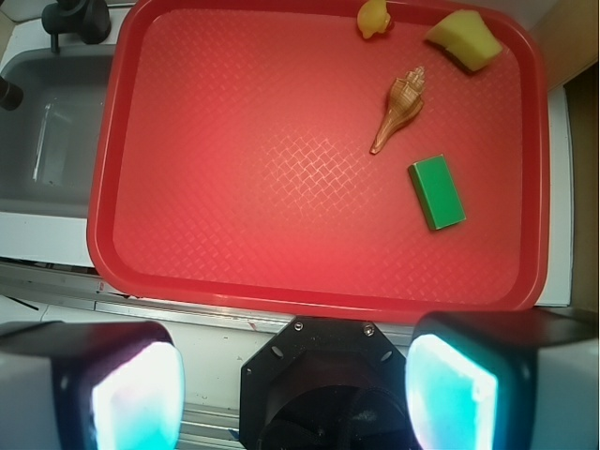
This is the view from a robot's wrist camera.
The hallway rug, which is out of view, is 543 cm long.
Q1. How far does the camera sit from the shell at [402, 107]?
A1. 26 cm, roughly.

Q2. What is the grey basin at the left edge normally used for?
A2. Washing things

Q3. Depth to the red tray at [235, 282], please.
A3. Estimated at 28 cm.

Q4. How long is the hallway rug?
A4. The hallway rug is 543 cm long.

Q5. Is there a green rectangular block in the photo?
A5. Yes, there is.

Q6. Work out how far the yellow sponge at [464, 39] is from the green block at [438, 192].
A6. Looks like 14 cm.

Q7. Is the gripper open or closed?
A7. The gripper is open.

